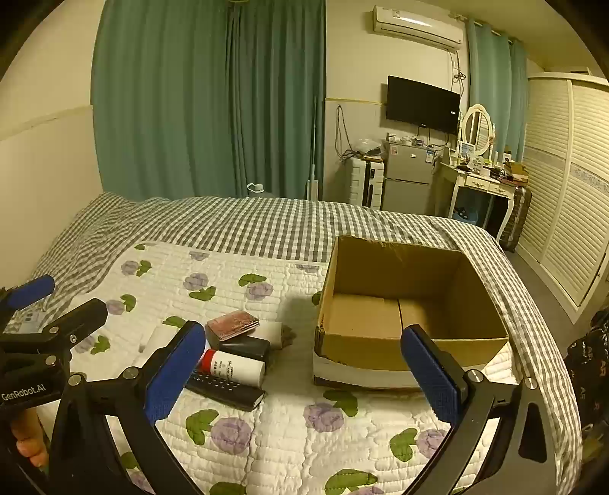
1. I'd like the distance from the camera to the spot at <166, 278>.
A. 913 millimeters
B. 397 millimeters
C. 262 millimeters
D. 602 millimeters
B
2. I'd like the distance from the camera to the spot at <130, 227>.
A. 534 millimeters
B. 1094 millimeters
A
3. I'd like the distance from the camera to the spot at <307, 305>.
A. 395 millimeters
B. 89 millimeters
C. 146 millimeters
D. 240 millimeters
A
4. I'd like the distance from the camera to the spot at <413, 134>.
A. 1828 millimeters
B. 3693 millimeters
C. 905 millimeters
A
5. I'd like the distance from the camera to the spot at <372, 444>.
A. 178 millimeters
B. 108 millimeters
A
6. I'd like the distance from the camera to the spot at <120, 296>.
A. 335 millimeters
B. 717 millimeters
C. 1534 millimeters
A
